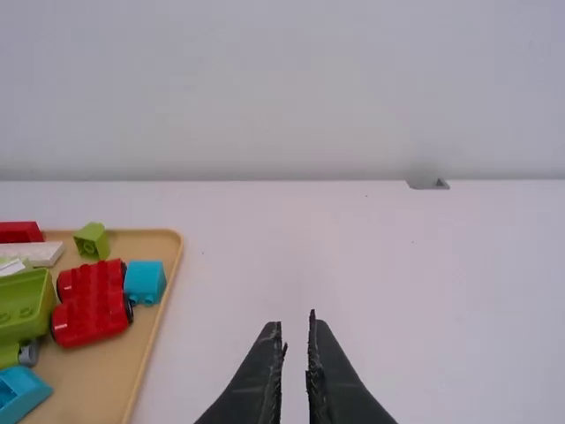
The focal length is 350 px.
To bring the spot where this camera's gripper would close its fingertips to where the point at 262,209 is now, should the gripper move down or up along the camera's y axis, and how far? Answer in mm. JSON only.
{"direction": "up", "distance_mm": 42}

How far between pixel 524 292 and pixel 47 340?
0.469 m

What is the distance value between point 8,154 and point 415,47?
0.654m

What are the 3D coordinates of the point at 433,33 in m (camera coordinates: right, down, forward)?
(0.202, -0.258, 0.483)

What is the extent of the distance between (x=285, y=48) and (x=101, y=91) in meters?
0.281

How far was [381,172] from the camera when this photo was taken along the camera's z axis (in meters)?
0.598

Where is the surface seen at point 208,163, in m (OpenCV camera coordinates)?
(-0.136, -0.086, 0.577)

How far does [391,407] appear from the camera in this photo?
0.263m

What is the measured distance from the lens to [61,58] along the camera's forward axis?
1.582ft

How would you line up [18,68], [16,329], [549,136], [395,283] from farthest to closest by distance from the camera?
[549,136]
[18,68]
[395,283]
[16,329]

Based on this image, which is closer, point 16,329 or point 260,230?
point 16,329

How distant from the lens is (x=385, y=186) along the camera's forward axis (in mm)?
558

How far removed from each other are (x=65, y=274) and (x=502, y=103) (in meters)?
0.637

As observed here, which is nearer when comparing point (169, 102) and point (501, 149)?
point (169, 102)

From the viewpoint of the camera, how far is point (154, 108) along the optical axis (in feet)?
1.720

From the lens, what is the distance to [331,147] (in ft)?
1.868

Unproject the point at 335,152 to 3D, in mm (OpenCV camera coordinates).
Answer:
(75, -105, 574)

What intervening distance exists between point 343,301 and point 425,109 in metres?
0.355

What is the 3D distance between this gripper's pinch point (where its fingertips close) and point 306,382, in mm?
209

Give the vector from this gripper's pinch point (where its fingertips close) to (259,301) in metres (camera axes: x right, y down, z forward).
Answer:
(-0.032, 0.053, 0.255)

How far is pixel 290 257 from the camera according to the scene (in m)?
0.407

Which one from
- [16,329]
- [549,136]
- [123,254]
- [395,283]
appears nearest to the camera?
[16,329]

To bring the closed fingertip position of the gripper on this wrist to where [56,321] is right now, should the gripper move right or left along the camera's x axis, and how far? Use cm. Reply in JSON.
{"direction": "left", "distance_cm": 19.4}

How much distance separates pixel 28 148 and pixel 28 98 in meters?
0.084

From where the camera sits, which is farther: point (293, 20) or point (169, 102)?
point (169, 102)

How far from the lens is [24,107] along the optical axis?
0.515m

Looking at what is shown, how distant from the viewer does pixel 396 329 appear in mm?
324
